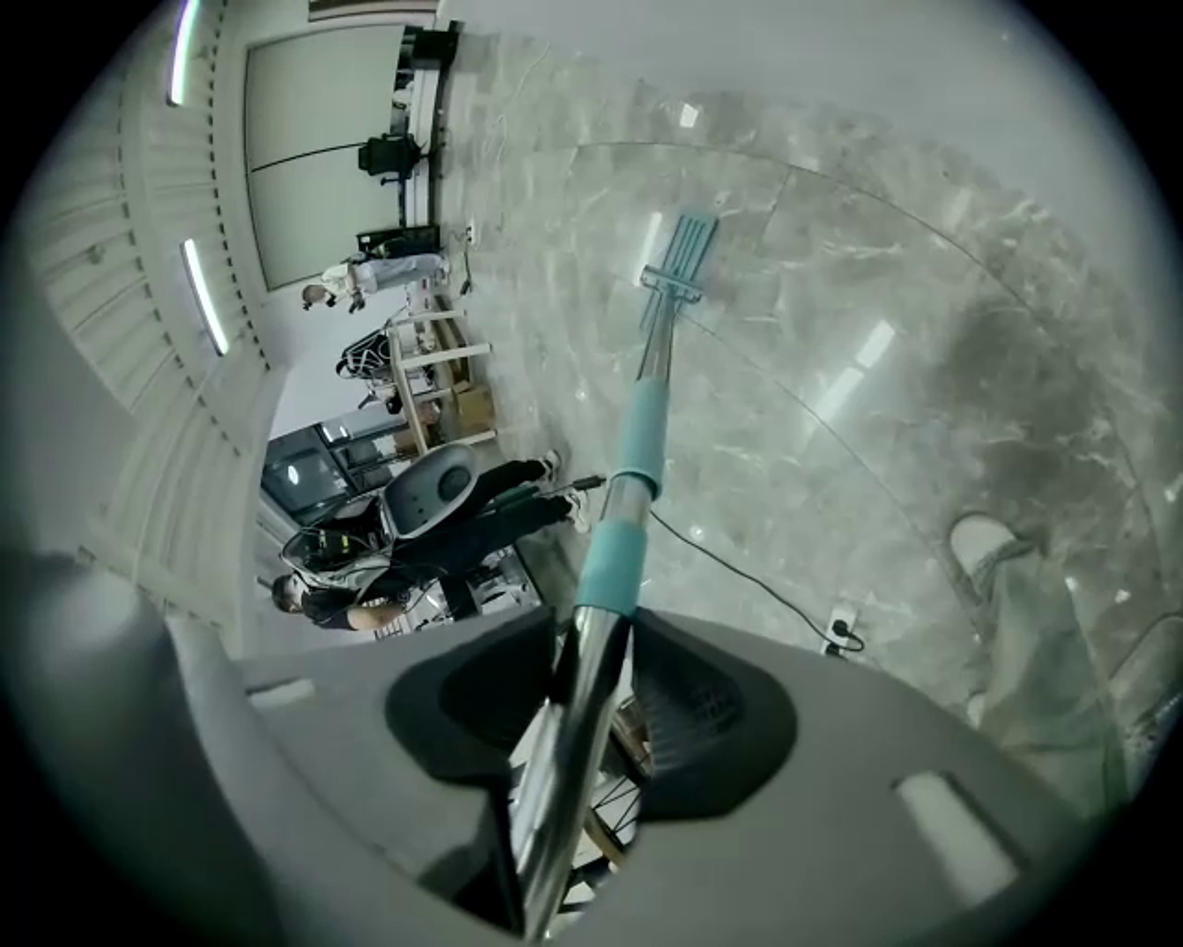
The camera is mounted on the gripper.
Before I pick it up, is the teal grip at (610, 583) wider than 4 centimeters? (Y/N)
N.
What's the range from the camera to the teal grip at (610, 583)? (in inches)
Around 4.2 inches.
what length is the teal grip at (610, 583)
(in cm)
Looks like 3.6 centimeters.
